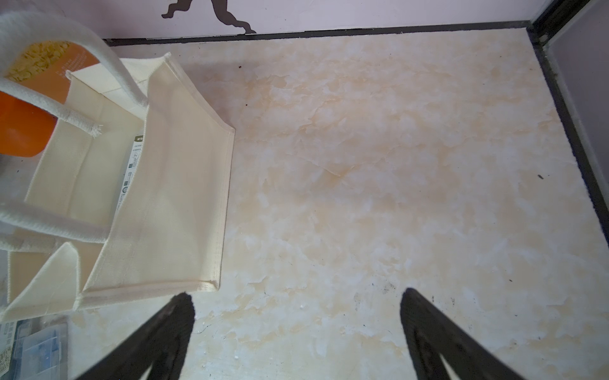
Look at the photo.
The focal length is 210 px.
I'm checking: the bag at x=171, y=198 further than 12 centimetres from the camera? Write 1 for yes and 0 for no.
1
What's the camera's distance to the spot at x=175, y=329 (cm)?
8.3 centimetres
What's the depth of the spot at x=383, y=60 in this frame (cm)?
39.5 centimetres
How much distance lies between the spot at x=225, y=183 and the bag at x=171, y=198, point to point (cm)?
11.0 centimetres
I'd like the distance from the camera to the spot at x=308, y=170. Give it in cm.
33.8 centimetres
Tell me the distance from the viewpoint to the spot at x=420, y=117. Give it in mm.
350 millimetres
